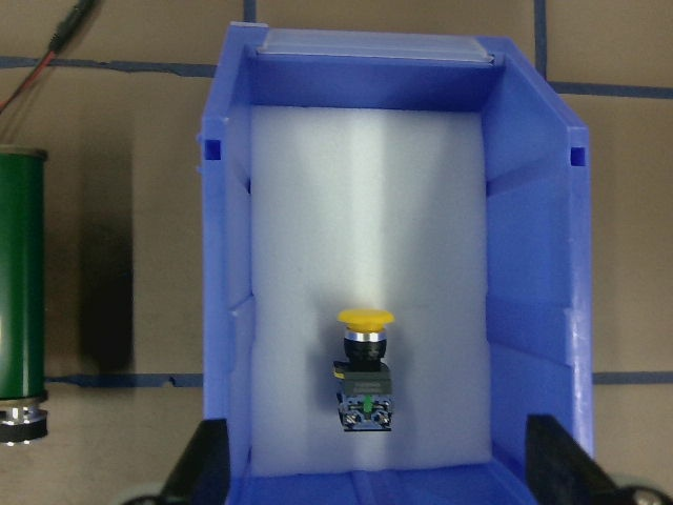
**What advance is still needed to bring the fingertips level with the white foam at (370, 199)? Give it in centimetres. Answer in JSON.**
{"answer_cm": 20.9}

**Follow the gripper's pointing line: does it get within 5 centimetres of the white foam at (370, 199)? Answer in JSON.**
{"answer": false}

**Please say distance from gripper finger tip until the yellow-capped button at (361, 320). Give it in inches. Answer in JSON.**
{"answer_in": 6.6}

